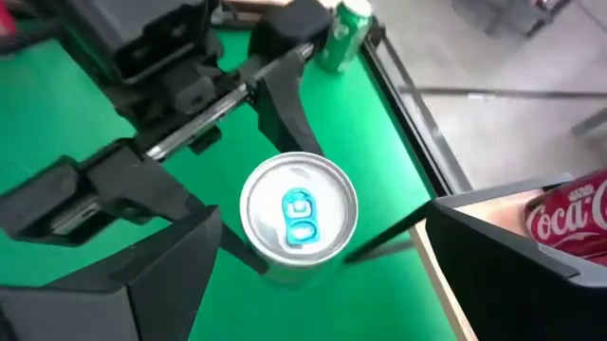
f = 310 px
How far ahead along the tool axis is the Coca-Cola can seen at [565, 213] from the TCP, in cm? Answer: 14.7 centimeters
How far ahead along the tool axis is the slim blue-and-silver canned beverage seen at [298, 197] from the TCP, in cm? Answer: 2.8 centimeters
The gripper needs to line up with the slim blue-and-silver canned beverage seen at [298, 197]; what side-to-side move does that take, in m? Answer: left 0.012 meters
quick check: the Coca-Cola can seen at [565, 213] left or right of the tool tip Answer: right
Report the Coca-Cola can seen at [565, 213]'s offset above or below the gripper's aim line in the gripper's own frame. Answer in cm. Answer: down 7.9 centimeters
